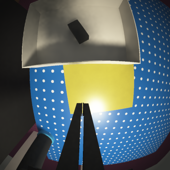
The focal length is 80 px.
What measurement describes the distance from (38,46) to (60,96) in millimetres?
196

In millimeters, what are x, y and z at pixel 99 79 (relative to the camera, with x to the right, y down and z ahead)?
(46, -18, 263)

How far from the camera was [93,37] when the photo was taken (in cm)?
23.3

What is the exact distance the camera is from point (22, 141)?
4.185 feet

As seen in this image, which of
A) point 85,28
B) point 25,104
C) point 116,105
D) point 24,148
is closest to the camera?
point 85,28

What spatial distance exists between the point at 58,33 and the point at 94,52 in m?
0.140

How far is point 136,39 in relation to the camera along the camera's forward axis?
0.167 meters

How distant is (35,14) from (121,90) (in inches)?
16.52

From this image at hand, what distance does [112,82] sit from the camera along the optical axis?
26.4 centimetres

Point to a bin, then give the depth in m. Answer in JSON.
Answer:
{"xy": [62, 45], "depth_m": 0.240}

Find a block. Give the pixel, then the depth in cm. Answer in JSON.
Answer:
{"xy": [78, 31], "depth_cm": 20.1}

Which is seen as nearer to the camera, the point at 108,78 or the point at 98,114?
the point at 108,78

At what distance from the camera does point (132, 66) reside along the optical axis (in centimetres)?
25.1

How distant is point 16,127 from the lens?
45.0 cm

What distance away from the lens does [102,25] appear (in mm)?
223

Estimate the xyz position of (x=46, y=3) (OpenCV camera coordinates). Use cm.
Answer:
(-12.7, -28.1, 16.2)

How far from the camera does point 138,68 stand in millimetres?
252

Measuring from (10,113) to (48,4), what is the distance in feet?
2.321

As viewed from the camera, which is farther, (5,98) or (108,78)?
(5,98)
